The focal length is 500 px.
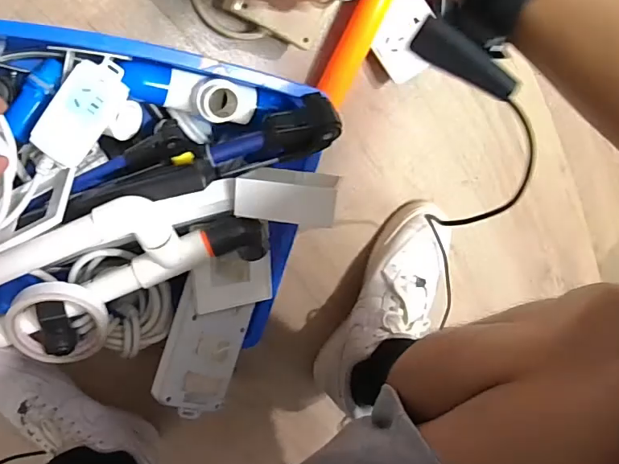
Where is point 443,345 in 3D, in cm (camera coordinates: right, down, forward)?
(9.9, 7.9, 34.1)

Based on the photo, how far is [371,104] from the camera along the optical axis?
56.9 centimetres

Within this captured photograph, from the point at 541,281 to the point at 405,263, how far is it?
343 millimetres

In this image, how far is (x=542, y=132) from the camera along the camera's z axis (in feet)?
2.265

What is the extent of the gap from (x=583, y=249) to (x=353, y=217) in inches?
18.73

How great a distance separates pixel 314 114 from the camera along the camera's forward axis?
43.3cm

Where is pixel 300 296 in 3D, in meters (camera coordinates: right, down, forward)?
(-0.011, 0.083, 0.638)

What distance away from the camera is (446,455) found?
0.261m

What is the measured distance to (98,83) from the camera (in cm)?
37.5

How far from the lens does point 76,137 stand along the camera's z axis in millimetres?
388

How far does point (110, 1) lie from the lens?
434 millimetres

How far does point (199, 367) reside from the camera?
472 mm

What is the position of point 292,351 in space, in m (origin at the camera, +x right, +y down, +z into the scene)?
(-0.020, 0.162, 0.661)

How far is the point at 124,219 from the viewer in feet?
1.228
